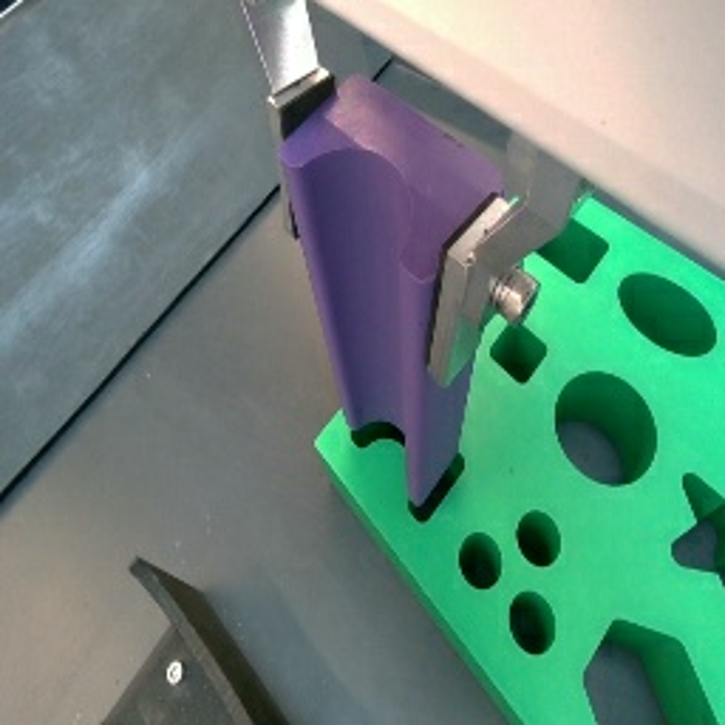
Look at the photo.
[INFO] point (x=89, y=117) depth: 372 millimetres
[INFO] measured depth of point (x=457, y=157): 128 millimetres
[INFO] camera-nearest of point (x=117, y=570) and point (x=437, y=58): Point (x=437, y=58)
[INFO] range to point (x=210, y=516): 317 millimetres
